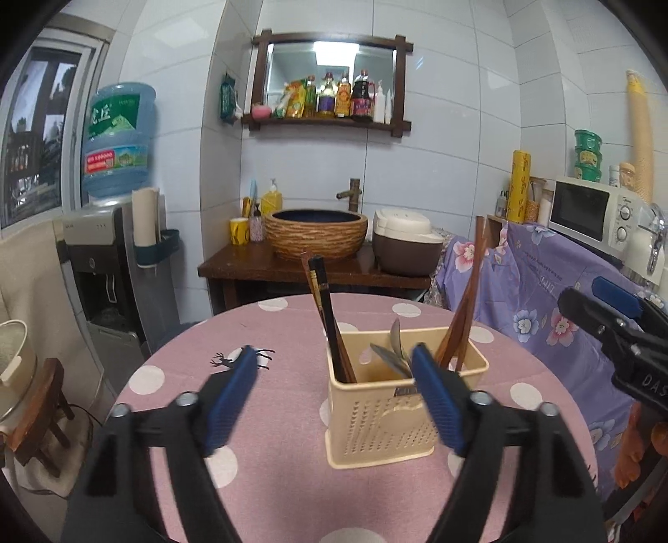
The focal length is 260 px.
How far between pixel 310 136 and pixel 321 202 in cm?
32.4

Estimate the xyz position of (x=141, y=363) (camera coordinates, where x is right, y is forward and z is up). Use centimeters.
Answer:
(-67.3, 66.8, -28.8)

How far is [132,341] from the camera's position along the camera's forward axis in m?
0.636

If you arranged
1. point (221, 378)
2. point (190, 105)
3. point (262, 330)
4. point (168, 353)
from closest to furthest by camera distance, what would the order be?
point (221, 378) < point (168, 353) < point (262, 330) < point (190, 105)

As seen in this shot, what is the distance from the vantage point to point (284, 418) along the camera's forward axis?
0.990ft

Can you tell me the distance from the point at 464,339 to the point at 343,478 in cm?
20.1

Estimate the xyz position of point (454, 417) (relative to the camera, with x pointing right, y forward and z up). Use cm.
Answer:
(4.0, 7.0, -4.6)

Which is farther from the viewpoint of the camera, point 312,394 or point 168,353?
point 168,353

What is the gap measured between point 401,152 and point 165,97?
104.3 centimetres

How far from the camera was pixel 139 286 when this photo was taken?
2.137 feet

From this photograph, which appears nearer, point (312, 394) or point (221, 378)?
point (221, 378)

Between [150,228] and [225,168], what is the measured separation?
46.3cm

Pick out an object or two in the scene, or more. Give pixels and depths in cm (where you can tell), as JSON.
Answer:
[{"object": "basket", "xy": [380, 422], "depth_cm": 19.7}, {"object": "chopsticks", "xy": [330, 318]}]

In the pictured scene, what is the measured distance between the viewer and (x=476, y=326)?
1.743 ft

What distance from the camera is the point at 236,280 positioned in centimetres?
83.6

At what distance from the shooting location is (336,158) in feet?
3.545

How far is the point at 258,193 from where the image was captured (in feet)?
3.718

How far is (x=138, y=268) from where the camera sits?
0.637 meters
